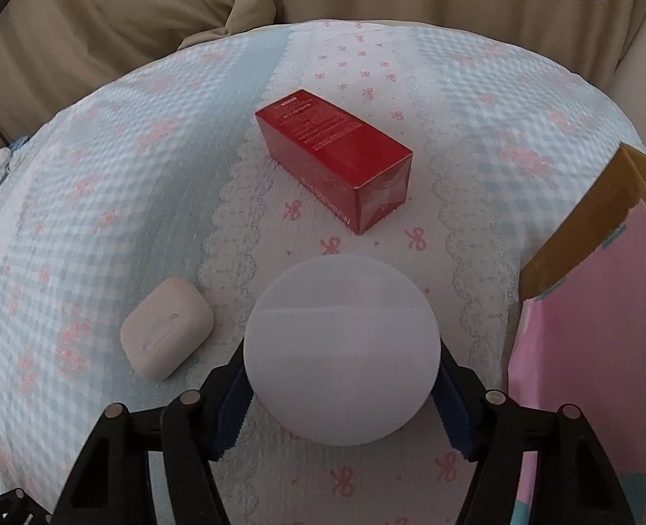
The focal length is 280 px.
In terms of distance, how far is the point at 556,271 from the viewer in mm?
88

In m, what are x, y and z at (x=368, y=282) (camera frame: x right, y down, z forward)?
(0.015, 0.007, 0.093)

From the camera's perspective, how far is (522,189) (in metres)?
0.15

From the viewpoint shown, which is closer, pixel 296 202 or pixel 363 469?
pixel 363 469

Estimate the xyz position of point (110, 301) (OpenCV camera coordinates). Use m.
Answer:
(-0.145, 0.025, 0.149)

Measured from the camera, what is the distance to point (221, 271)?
0.15 meters

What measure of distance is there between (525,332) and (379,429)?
0.273 feet

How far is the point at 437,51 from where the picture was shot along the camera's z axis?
0.26 metres

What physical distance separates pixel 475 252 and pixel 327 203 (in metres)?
0.09

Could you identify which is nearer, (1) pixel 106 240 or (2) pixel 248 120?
(1) pixel 106 240

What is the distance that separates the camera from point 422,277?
13.8 cm

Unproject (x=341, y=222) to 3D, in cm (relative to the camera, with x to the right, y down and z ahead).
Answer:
(1.0, -2.3, 15.9)

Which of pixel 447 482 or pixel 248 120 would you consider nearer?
pixel 447 482

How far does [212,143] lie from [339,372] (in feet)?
0.68

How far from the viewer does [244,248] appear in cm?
15.8

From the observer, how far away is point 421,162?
0.17 metres

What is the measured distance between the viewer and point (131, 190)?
0.639ft

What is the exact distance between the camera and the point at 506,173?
16.1 cm

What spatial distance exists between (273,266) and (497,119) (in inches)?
8.91

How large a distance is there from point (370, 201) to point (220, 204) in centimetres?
10.0

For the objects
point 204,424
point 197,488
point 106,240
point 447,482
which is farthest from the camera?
point 106,240

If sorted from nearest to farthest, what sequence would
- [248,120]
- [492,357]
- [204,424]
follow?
[204,424] → [492,357] → [248,120]

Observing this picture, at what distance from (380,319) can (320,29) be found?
1.431 ft
